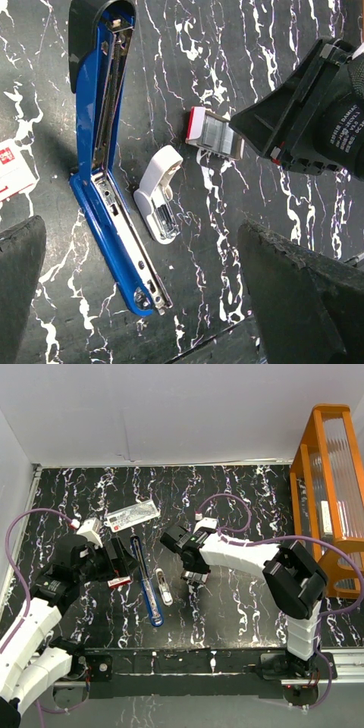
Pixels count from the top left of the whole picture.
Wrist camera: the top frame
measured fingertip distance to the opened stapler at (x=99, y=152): 0.103 metres
